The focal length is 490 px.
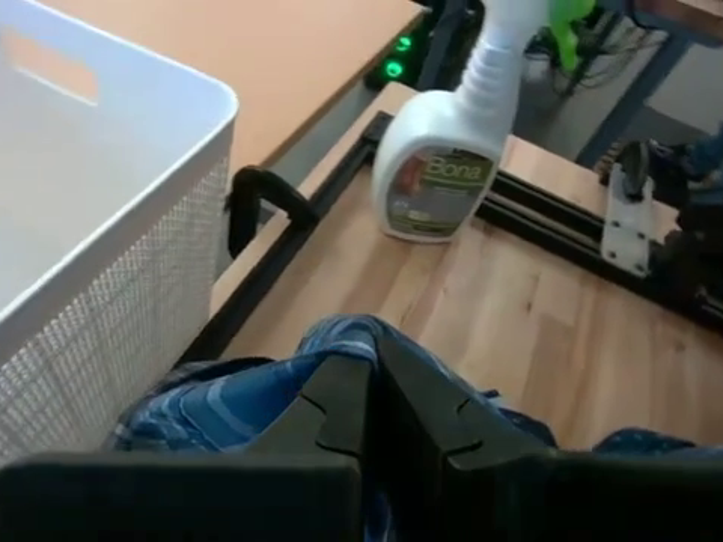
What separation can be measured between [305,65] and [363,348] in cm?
66.6

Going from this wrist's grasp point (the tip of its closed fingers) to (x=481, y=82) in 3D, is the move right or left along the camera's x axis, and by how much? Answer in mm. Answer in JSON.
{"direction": "right", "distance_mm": 94}

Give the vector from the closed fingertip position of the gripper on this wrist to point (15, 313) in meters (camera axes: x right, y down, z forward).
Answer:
(-0.121, -0.005, 0.049)

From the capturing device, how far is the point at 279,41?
2.313 feet

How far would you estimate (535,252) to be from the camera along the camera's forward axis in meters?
0.553

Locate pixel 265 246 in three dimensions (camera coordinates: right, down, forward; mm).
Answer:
(-92, -24, 463)

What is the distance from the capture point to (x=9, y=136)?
1.169 feet

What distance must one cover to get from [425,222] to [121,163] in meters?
0.289

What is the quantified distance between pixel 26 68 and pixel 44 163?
0.260 feet

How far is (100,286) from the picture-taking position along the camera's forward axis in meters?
0.203

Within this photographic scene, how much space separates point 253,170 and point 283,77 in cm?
24.6

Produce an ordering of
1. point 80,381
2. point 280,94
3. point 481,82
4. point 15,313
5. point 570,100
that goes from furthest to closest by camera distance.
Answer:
point 570,100 → point 280,94 → point 481,82 → point 80,381 → point 15,313

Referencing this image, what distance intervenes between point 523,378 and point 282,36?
578 mm

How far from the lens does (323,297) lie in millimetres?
454

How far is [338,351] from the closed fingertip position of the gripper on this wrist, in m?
0.019

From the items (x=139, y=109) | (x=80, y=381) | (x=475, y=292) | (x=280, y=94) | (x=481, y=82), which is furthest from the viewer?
(x=280, y=94)

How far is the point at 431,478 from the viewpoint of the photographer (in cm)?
6.6

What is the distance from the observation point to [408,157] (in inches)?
17.54

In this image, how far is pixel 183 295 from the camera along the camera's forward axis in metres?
0.304

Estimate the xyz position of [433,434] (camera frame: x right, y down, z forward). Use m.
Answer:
(0.009, 0.022, 0.065)

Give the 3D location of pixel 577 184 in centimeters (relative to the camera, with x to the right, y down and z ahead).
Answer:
(27.7, -11.2, 64.5)

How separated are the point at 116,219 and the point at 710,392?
0.547m

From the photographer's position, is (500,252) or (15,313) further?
(500,252)

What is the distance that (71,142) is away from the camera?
33.2cm

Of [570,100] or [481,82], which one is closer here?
[481,82]

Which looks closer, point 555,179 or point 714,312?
point 714,312

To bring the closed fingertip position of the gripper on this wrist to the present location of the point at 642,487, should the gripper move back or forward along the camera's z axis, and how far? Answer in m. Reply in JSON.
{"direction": "back", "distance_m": 0.074}
